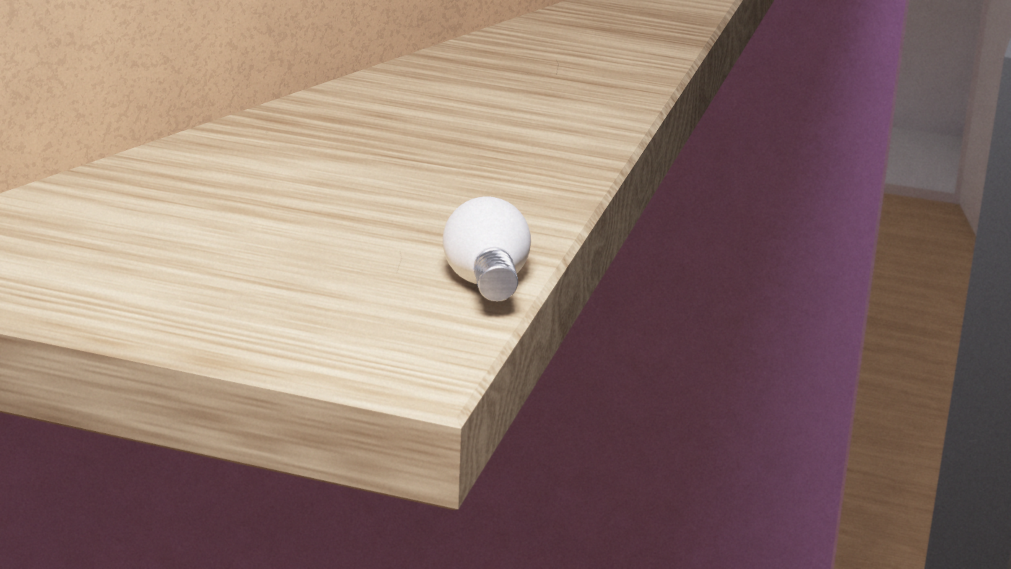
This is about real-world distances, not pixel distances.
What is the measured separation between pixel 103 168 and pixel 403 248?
112mm

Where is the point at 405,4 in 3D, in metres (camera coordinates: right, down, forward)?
(-0.037, -0.103, 0.808)

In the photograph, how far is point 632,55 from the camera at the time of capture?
0.826 m

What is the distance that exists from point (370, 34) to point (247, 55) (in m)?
0.058

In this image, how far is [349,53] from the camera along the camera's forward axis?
796 millimetres

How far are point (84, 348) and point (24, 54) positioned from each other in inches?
4.63

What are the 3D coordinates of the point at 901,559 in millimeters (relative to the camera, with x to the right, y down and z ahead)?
(394, 273, 2192)

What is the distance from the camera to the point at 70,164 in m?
0.720

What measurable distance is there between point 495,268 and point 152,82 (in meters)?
0.165

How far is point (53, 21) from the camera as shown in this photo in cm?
69.4

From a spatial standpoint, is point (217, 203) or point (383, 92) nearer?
point (217, 203)

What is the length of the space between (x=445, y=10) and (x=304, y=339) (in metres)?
0.233

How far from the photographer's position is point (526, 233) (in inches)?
25.66

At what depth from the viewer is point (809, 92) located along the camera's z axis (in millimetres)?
1437

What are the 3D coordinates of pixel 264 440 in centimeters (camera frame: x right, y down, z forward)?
(-6.7, 4.3, 61.5)

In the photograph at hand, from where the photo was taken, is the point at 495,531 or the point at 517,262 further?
the point at 495,531

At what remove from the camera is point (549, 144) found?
29.63 inches

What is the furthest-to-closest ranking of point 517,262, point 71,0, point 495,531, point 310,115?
point 495,531
point 310,115
point 71,0
point 517,262

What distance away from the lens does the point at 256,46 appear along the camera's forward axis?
2.498ft

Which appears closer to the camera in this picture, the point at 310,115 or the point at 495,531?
the point at 310,115

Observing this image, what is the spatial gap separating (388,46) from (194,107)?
90 millimetres

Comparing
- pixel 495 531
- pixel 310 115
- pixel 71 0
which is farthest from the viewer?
pixel 495 531

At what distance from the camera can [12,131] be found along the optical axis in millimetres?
697
